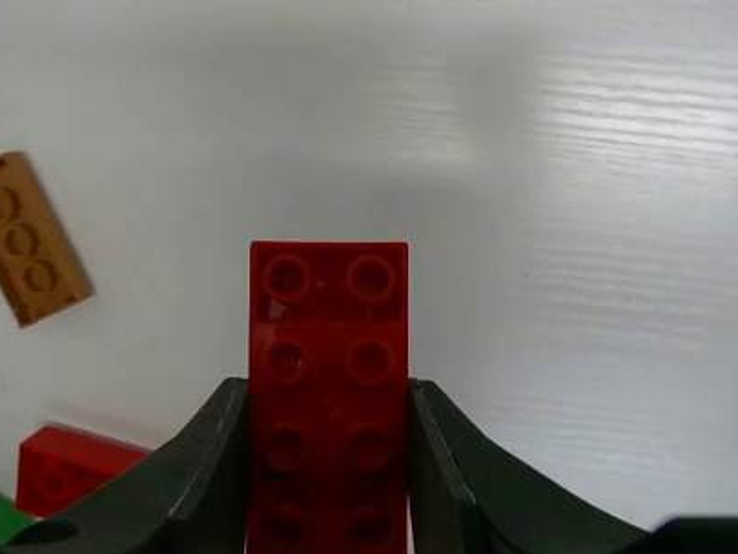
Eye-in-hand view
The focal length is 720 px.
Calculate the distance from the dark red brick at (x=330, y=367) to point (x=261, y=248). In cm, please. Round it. 3 cm.
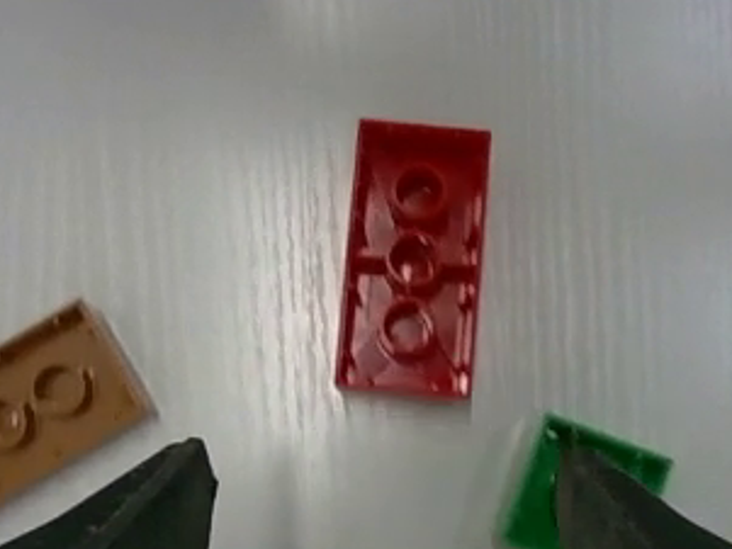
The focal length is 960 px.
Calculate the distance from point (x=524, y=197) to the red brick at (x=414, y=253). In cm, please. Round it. 4 cm.
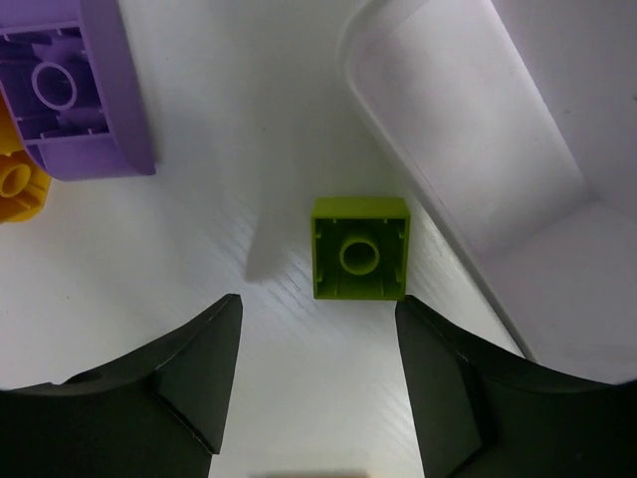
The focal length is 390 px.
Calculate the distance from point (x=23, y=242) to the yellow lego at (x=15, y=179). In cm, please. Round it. 4 cm.
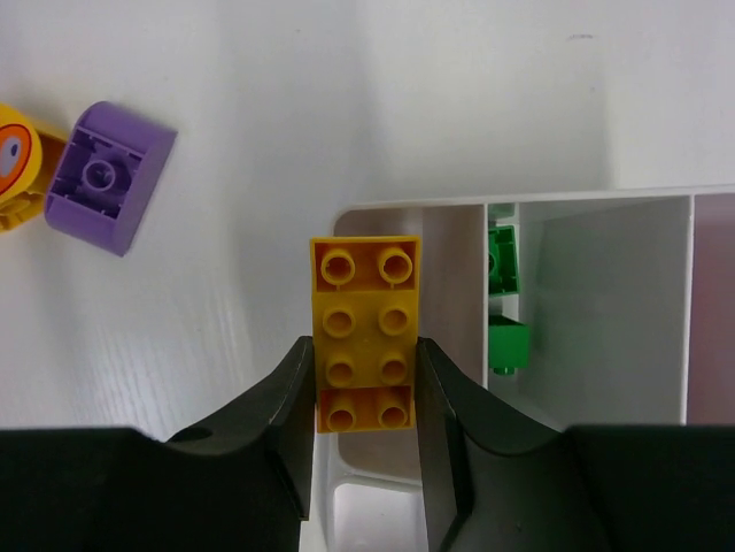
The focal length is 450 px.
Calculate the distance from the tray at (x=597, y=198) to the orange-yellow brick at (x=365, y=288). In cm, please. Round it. 7 cm.
